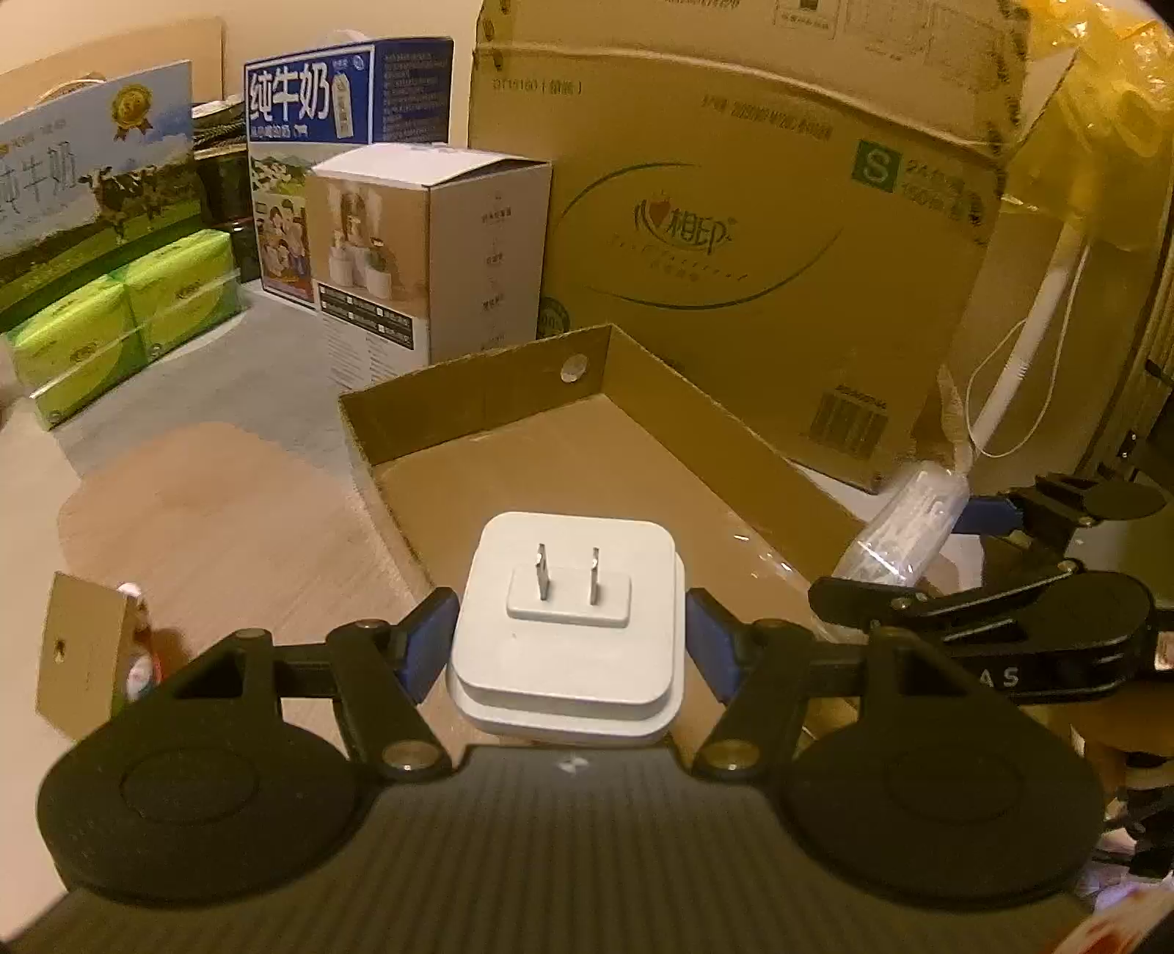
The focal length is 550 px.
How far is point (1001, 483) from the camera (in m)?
0.72
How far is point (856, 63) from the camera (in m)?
0.23
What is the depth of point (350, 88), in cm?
34.3
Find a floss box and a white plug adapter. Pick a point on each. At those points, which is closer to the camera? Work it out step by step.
Floss box: at (907, 522), depth ≈ 18.5 cm
White plug adapter: at (569, 624), depth ≈ 12.4 cm
Depths: 12.4 < 18.5
Closer to the camera: white plug adapter
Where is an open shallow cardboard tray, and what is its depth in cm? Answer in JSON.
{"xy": [478, 390], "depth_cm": 36.6}
